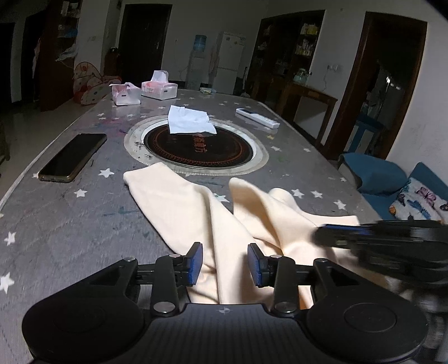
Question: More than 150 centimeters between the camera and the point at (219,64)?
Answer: yes

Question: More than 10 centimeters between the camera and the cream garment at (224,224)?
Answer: yes

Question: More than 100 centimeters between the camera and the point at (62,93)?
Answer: yes

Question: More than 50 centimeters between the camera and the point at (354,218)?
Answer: no

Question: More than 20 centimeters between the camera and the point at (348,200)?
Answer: yes

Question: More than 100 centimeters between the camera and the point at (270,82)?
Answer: yes

